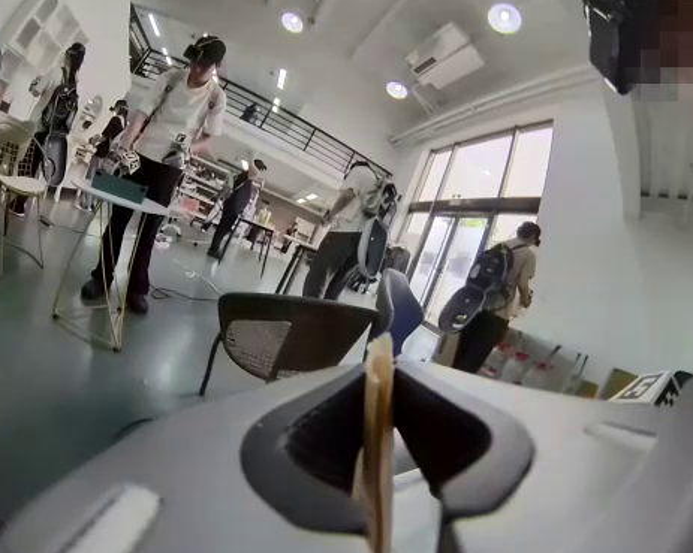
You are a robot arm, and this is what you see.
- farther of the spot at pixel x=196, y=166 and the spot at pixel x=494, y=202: the spot at pixel x=196, y=166
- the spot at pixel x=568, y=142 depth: 197 cm
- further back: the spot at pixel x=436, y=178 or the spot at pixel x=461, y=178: the spot at pixel x=436, y=178
